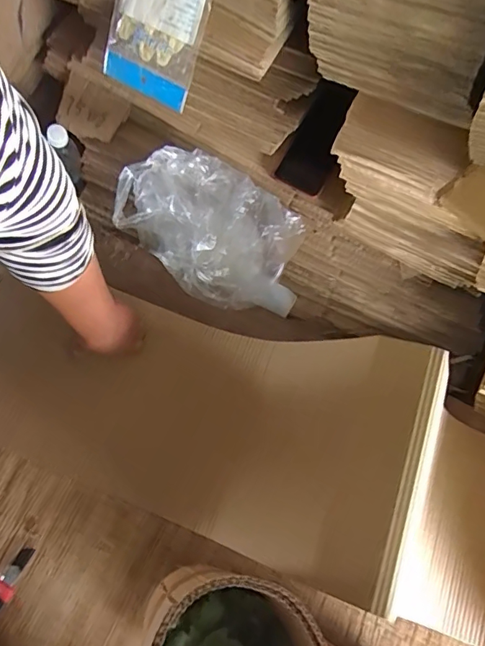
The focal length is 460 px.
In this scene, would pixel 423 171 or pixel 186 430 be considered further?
pixel 186 430

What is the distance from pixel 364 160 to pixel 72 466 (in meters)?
0.565

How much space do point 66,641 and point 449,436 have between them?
0.615 m

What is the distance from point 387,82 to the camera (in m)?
0.585

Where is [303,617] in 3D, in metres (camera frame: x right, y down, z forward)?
(0.043, 0.208, 0.317)

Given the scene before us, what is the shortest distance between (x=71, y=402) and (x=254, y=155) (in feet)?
1.498

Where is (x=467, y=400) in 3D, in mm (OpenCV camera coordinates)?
(358, 126, 759)

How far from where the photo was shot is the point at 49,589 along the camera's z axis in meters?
0.566

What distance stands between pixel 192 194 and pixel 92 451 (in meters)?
0.405

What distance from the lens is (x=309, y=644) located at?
31.2 cm

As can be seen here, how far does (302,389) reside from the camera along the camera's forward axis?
2.059ft

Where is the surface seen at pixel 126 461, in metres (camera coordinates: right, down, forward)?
(-0.167, 0.200, 0.640)

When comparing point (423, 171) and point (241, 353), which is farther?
point (241, 353)

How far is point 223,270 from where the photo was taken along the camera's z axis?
0.699 meters

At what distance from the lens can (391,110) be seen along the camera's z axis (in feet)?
1.984

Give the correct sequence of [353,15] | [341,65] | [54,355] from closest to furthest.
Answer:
[353,15]
[341,65]
[54,355]

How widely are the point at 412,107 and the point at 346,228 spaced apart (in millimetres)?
164

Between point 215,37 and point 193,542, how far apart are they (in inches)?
26.30

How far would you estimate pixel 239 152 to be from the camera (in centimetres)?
71.2

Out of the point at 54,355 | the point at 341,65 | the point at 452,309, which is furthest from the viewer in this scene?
the point at 452,309

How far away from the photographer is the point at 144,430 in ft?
2.155

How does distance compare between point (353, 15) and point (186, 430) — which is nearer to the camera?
point (353, 15)

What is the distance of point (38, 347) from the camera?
665mm
